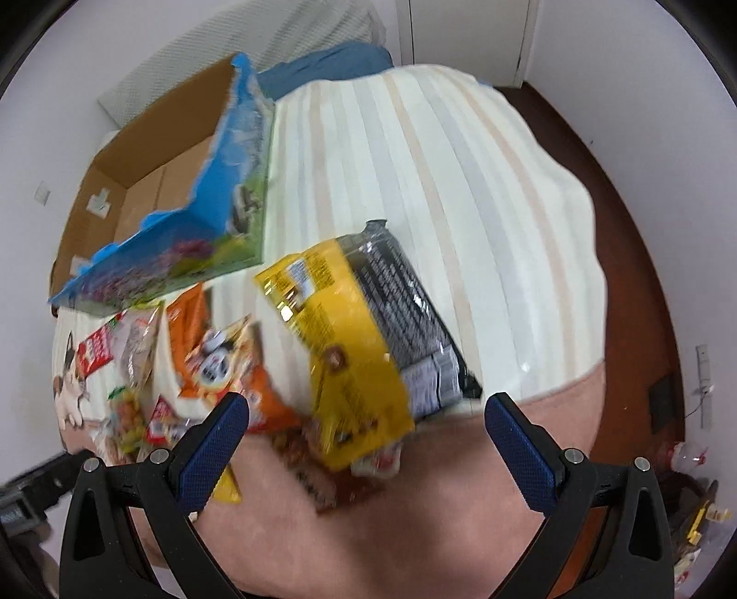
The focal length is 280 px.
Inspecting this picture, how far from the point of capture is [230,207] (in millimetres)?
192

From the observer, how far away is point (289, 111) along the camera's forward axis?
29.1cm

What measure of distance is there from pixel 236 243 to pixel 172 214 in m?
0.06

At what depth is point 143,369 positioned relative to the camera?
24.5 centimetres

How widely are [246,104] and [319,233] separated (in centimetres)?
16.6

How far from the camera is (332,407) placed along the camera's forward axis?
0.19 m

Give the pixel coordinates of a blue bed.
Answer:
(332,60)

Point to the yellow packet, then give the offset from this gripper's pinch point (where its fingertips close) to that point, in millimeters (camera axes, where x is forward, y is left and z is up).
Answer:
(345, 340), offset (62, 16, 17)

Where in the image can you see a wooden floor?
[623, 253]

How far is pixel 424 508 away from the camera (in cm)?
18.5

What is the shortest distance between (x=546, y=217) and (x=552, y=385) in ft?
0.43

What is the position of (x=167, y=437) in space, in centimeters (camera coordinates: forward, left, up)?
(22.5, 21.3, -13.3)

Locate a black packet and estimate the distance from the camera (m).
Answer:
(410, 317), 0.192 m

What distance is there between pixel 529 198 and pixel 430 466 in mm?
226

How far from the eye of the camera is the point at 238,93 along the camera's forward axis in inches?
7.38

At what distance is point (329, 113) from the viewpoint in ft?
0.87

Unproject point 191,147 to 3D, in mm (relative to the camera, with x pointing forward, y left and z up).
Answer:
(297, 252, 234)

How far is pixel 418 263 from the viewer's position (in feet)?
0.66
